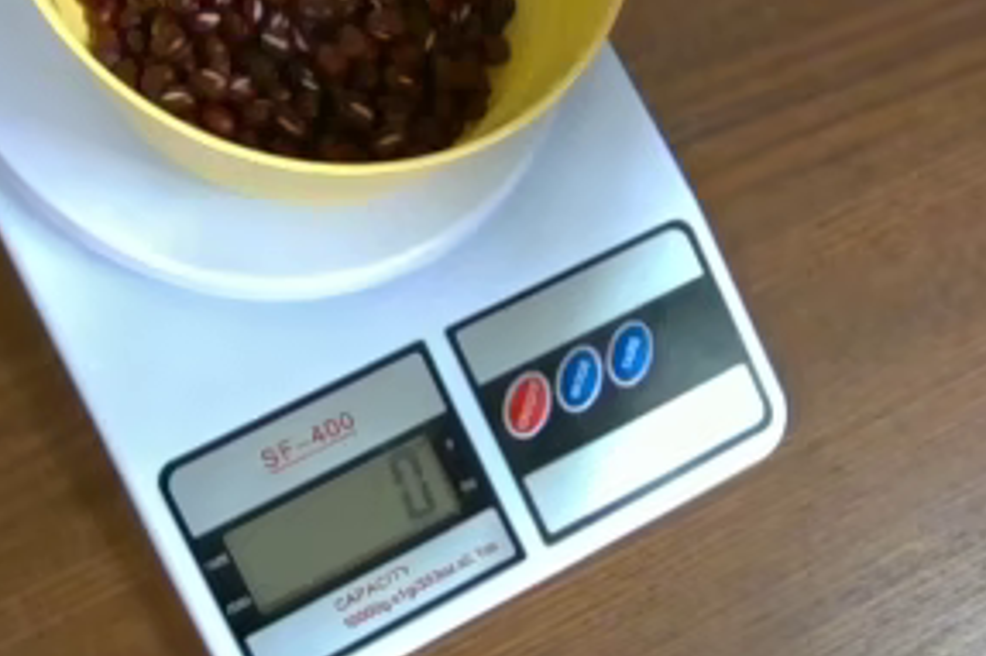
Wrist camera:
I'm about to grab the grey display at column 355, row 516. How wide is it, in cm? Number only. 1.9
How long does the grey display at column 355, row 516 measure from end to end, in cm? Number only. 5.1
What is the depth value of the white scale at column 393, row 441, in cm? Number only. 25.4
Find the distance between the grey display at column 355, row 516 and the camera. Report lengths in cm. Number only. 25.2
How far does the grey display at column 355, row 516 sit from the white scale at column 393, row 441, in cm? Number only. 1.9
